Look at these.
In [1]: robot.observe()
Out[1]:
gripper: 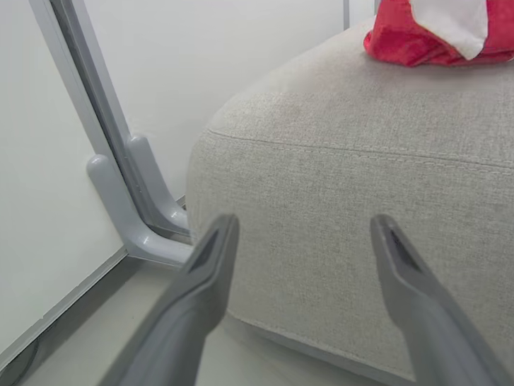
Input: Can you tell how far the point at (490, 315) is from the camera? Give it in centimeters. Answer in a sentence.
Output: From the look of it, the point at (490, 315) is 21.9 centimeters from the camera.
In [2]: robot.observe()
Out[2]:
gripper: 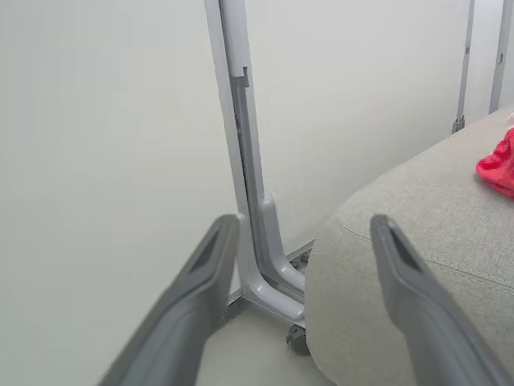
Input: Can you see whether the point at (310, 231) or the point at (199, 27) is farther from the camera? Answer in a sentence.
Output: Given the point at (310, 231) and the point at (199, 27), the farther one from the lens is the point at (310, 231).
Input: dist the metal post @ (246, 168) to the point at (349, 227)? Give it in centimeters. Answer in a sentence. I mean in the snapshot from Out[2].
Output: The distance of the metal post @ (246, 168) from the point at (349, 227) is about 31.9 centimeters.
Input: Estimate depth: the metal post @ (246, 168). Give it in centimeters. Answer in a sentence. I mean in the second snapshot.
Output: The image puts the metal post @ (246, 168) at a depth of 68.0 centimeters.
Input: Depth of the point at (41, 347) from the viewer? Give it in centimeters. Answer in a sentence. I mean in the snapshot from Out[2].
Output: The point at (41, 347) appears at a camera distance of 50.0 centimeters.
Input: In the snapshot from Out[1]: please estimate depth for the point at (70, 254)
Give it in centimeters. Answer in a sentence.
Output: The estimated depth of the point at (70, 254) from the camera is 55.8 centimeters.
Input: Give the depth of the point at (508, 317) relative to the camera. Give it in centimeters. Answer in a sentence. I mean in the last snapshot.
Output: The distance from the camera to the point at (508, 317) is 25.2 centimeters.
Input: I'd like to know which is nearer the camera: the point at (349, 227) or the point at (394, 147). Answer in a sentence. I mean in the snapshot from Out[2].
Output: Of the two, the point at (349, 227) and the point at (394, 147), the one nearest the camera is the point at (349, 227).
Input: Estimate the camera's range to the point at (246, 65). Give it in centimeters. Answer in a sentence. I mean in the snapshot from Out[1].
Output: The point at (246, 65) appears at a camera distance of 85.9 centimeters.
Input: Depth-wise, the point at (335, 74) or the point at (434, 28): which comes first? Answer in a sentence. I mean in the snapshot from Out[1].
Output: Between the point at (335, 74) and the point at (434, 28), the one closer to the camera is the point at (434, 28).
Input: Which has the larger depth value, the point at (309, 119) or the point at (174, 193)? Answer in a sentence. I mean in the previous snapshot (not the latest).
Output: For the point at (309, 119) versus the point at (174, 193), the deeper object is the point at (174, 193).
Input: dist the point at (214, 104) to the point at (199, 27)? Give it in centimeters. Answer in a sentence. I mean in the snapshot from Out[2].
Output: As the crow flies, the point at (214, 104) to the point at (199, 27) is 11.6 centimeters.
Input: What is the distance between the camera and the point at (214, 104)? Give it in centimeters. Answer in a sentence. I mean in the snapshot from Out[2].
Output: The point at (214, 104) appears at a camera distance of 59.7 centimeters.
